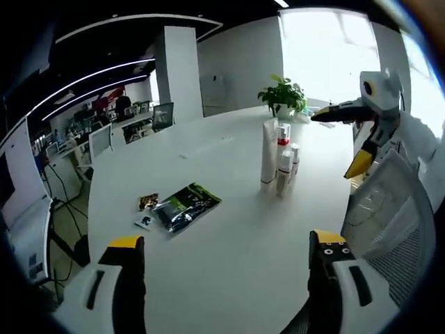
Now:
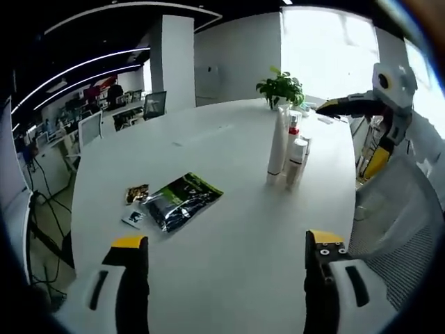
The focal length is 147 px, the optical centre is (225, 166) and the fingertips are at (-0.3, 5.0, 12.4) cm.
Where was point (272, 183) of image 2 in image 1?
[265, 190]
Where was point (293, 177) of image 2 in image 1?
[282, 185]
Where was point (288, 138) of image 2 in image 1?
[277, 150]
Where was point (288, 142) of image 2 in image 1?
[277, 153]
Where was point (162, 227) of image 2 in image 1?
[168, 229]
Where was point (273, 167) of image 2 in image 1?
[265, 176]
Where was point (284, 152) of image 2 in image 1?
[273, 162]
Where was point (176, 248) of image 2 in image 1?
[179, 246]
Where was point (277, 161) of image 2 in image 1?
[267, 171]
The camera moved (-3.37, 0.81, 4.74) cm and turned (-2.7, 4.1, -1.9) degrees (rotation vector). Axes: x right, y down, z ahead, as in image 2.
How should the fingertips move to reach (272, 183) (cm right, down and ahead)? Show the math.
Same point in image 1: (265, 190)
Lens distortion: small
Without the rotation = (265, 190) rotated by (2.7, -4.1, 1.9) degrees = (253, 184)
Parallax in x = 253 - 272 = -19 px
Pixels from centre = 253 - 225 = 28 px
Depth = (focal length · move right - pixels from centre · move ahead) / parallax = (147 · (-3.37) - 28 · 4.74) / (-19) = (-495.39 - 132.72) / (-19) = -628.11 / (-19) = 33.1 cm
Right of the camera ≈ 11.0 cm
Down from the camera ≈ 3.8 cm
Offset = (right, down, depth) - fingertips = (11.0, 3.8, 33.1) - (-0.3, 5.0, 12.4) = (11.3, -1.2, 20.7) cm
Between the fingers? no
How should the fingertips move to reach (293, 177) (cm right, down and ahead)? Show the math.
Same point in image 1: (282, 185)
Lens distortion: small
Without the rotation = (282, 185) rotated by (2.7, -4.1, 1.9) degrees = (269, 179)
Parallax in x = 269 - 293 = -24 px
Pixels from centre = 269 - 225 = 44 px
Depth = (focal length · move right - pixels from centre · move ahead) / parallax = (147 · (-3.37) - 44 · 4.74) / (-24) = (-495.39 - 208.56) / (-24) = -703.95 / (-24) = 29.3 cm
Right of the camera ≈ 14.7 cm
Down from the camera ≈ 2.3 cm
Offset = (right, down, depth) - fingertips = (14.7, 2.3, 29.3) - (-0.3, 5.0, 12.4) = (15.0, -2.7, 16.9) cm
Between the fingers? no
